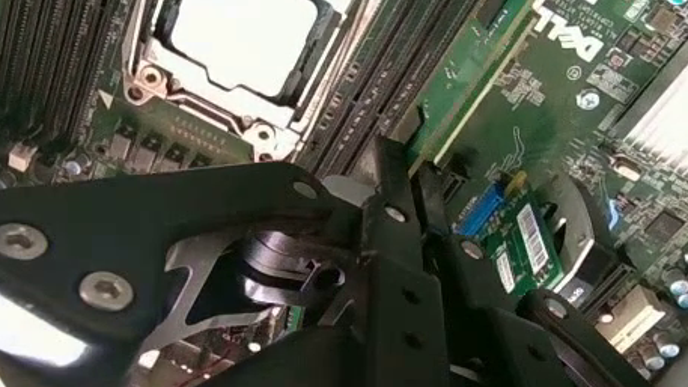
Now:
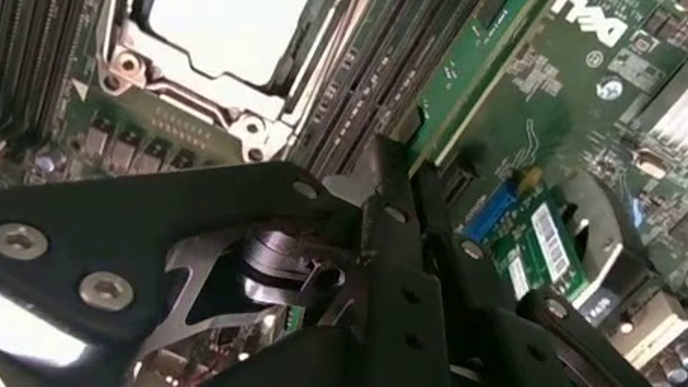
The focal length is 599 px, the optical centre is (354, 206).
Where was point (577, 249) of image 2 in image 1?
[555, 244]
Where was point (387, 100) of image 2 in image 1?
[386, 109]
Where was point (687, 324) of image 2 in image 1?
[661, 314]
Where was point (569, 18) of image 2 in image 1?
[551, 36]
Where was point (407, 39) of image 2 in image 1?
[404, 55]
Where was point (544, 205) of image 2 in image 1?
[528, 205]
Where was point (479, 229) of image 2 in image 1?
[470, 227]
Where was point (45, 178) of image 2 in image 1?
[71, 180]
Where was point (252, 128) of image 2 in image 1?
[263, 135]
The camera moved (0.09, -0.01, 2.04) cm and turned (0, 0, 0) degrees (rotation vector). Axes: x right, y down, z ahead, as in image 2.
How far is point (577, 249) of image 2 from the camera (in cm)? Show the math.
Match in image 1: (555, 244)
Lens distortion: small
Corrected for the turn = (555, 244) rotated by (0, 0, 0) degrees = (555, 244)
Disparity in x = 555 - 577 = -22 px
Pixels from centre = 555 - 354 = 201 px
Depth = (focal length * move right - pixels from centre * move ahead) / disparity = (599 * 0.09 - 201 * 2.04) / (-22) = (53.91 - 410.04) / (-22) = -356.13 / (-22) = 16.2 cm
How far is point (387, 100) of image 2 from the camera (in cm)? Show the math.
Match in image 1: (386, 109)
Lens distortion: small
Corrected for the turn = (386, 109) rotated by (0, 0, 0) degrees = (386, 109)
Disparity in y = 109 - 100 = 9 px, too small to triangulate
Depth ~ 20.2 cm
